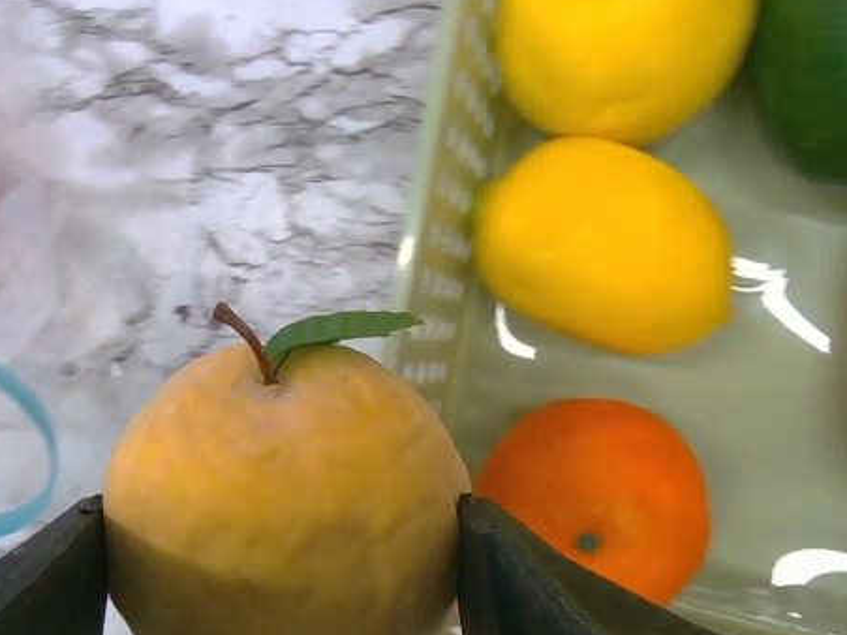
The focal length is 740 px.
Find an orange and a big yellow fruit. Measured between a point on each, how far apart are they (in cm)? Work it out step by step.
Orange: at (598, 474), depth ≈ 21.8 cm
Big yellow fruit: at (615, 51), depth ≈ 20.3 cm
Difference in the image plane ≈ 11.9 cm
Depth difference = 21.8 - 20.3 = 1.5 cm
Straight-line distance = sqrt(difference in the image plane^2 + depth difference^2) = sqrt(11.9^2 + 1.5^2) = 12.0 cm
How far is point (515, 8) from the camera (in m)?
0.212
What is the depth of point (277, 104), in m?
0.310
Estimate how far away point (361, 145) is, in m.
0.301
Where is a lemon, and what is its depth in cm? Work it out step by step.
Position in the image: (603, 245)
Edges: (484, 194), (730, 293)
Size in the image = sqrt((730 - 484)^2 + (293 - 194)^2) = 265 px
Physical size ≈ 8.1 cm
Distance = focal length * physical size / size in the image = 740 * 8.1 / 265 = 22.6 cm
